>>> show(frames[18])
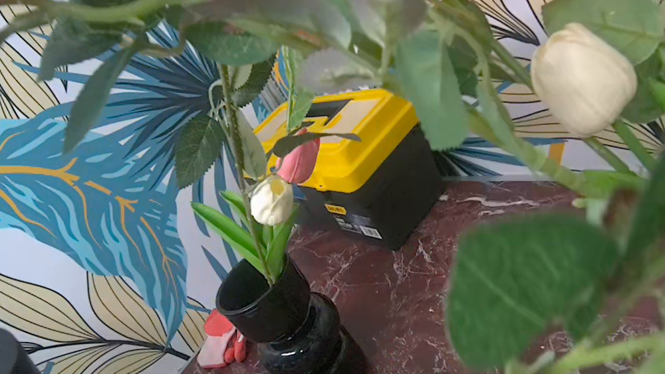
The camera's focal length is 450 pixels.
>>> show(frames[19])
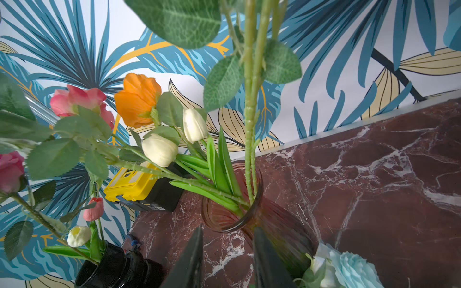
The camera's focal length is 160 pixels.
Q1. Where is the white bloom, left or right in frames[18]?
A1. right

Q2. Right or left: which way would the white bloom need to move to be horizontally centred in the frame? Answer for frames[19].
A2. right

